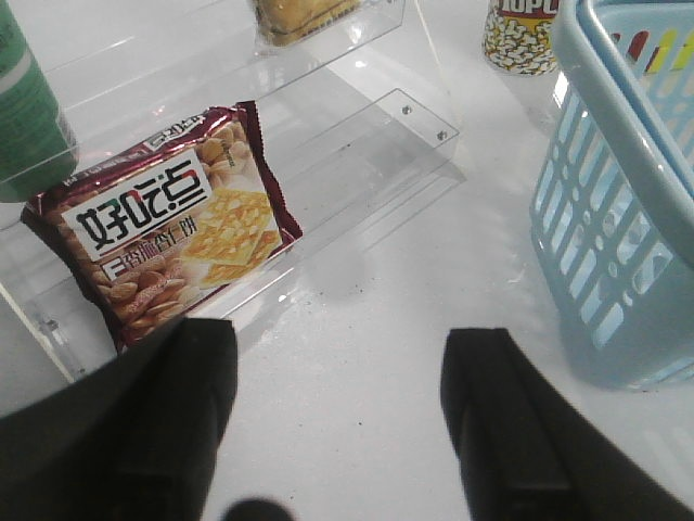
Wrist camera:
camera to pixel (124, 250) distance pls
Measure in mm.

311 millimeters

Depth of pixel (354, 393) from the viewer in mm?

356 millimeters

need distance pixel (124, 250) to pixel (196, 259)
Measure in mm.

48 millimeters

i need the depth for pixel (437, 477)
Measure in mm.

327 millimeters

